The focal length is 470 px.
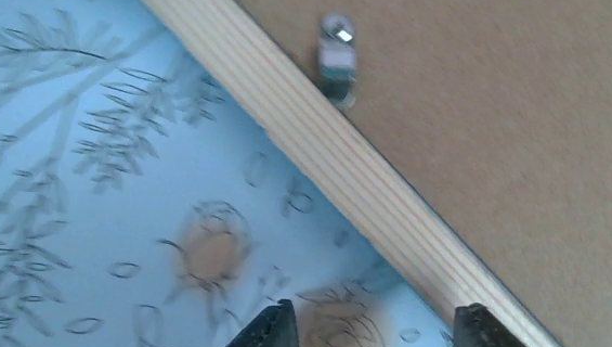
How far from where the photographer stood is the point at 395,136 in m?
0.115

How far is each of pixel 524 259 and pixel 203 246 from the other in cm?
7.9

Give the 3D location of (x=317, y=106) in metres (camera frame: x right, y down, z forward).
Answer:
(0.003, -0.015, 0.104)

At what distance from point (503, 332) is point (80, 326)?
0.318 ft

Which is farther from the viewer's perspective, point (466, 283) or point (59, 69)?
point (59, 69)

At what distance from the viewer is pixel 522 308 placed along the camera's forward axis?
10.6 cm

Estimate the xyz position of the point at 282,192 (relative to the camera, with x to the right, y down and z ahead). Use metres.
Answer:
(-0.006, 0.005, 0.120)

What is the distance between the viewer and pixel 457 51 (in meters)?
0.118

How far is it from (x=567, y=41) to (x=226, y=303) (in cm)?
11.0

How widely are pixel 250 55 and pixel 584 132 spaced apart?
85mm

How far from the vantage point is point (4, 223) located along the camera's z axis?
12.1 cm

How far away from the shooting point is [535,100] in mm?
113

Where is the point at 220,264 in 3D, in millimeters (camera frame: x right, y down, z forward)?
(-21, 22, 119)

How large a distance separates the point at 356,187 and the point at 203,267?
0.147ft

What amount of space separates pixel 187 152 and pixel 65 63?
3.7 centimetres

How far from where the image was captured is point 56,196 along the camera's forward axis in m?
0.121

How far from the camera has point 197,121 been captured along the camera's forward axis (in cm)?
12.1

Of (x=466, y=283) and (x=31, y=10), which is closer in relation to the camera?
(x=466, y=283)

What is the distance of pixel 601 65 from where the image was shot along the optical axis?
0.370 feet

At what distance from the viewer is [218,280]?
0.390 feet
